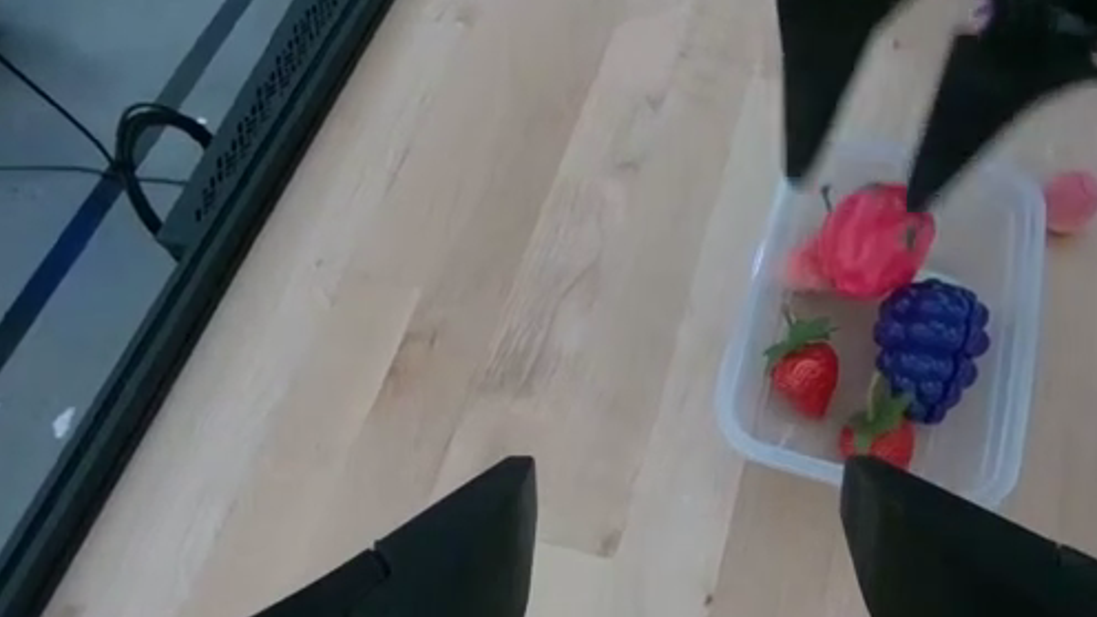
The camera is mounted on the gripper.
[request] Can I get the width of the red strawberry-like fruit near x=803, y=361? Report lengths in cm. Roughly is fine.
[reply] ~3 centimeters
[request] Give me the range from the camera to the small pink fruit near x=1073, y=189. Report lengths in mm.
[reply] ~361 millimeters
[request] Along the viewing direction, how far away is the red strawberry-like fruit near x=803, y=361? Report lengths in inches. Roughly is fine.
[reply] ~13 inches
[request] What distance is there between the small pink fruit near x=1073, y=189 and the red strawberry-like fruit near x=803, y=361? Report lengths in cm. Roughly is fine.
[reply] ~17 centimeters
